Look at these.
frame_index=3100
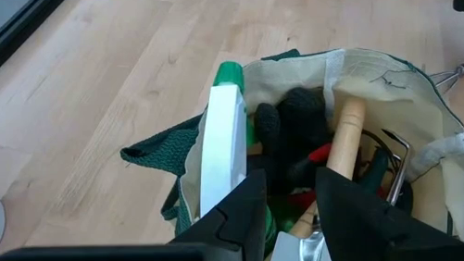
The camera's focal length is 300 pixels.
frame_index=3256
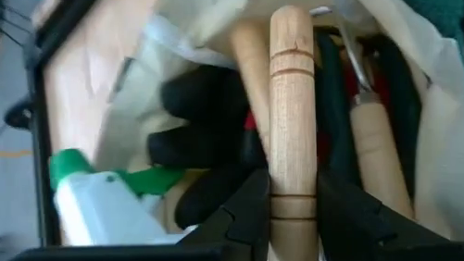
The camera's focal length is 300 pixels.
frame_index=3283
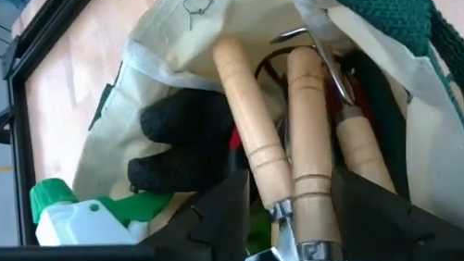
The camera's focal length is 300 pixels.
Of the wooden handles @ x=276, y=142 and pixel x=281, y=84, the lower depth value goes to the wooden handles @ x=276, y=142.
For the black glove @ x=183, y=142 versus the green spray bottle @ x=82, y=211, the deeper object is the black glove.
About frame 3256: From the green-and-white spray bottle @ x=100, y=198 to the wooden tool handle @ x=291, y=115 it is 9.1 cm.
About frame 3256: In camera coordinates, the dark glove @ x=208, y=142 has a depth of 16.7 cm.
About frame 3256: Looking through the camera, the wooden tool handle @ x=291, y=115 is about 10.0 cm away.
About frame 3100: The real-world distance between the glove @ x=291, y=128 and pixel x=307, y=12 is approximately 27.9 cm.
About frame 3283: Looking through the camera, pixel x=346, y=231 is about 8.9 cm away.
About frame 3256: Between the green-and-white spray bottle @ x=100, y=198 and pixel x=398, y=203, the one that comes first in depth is pixel x=398, y=203.
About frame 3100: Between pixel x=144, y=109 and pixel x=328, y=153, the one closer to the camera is pixel x=328, y=153.
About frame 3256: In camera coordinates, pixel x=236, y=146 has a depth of 16.8 cm.
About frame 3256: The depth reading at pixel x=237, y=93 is 16.9 cm.
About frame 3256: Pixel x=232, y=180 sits 15.9 cm from the camera.
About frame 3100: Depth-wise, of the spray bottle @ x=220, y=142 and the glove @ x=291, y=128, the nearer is the spray bottle.
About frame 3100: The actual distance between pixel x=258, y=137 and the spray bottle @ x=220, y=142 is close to 6.4 cm.
